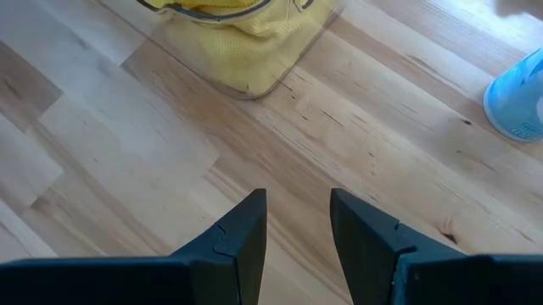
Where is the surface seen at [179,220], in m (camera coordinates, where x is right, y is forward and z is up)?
(-0.071, 0.200, -0.049)

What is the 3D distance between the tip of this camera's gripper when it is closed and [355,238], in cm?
3.2

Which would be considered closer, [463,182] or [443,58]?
[463,182]

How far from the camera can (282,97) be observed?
0.223 m

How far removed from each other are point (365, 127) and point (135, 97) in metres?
0.188

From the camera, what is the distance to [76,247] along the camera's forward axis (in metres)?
0.197

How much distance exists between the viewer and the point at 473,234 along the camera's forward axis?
195 millimetres

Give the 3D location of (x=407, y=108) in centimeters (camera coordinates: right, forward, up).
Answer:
(10.4, 21.9, 3.6)

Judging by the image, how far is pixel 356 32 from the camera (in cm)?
23.7

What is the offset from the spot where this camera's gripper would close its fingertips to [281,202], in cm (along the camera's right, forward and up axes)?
(-0.7, 9.3, -1.8)

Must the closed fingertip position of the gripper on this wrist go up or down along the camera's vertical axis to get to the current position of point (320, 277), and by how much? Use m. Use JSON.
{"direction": "down", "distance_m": 0.067}

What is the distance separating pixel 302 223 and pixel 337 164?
0.051m

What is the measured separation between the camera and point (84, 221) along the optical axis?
7.92 inches

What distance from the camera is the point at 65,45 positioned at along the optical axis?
0.238 metres

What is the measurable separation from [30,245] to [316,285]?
20.7 centimetres

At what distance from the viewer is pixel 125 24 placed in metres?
0.243

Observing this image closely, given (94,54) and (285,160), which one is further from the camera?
(94,54)

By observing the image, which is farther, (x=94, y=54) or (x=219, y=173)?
(x=94, y=54)

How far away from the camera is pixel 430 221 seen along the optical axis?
19.8cm

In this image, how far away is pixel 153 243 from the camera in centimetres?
19.7

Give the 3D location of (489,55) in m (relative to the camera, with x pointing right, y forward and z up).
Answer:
(0.179, 0.230, 0.083)

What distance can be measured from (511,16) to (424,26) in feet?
0.251

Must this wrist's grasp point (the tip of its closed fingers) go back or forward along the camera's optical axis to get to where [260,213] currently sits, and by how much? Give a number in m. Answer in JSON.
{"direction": "back", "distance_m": 0.026}

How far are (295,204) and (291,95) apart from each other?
87mm

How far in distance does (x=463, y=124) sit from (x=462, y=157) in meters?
0.027
